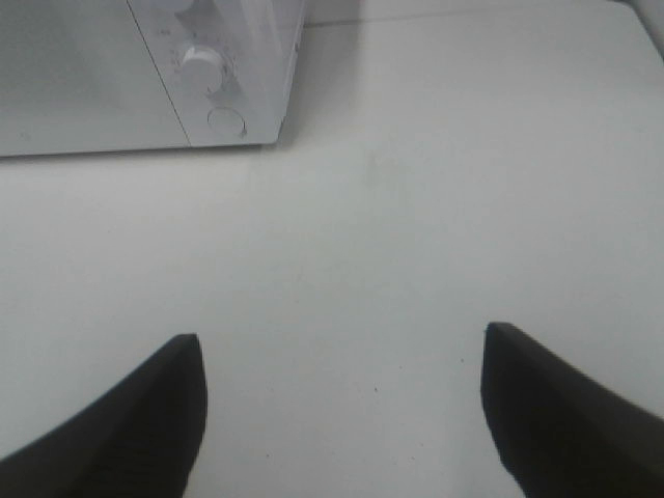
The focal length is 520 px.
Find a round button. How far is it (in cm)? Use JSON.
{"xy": [201, 61], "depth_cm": 44.2}
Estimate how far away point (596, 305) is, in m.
0.397
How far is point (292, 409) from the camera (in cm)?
36.2
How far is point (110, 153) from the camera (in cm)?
56.6
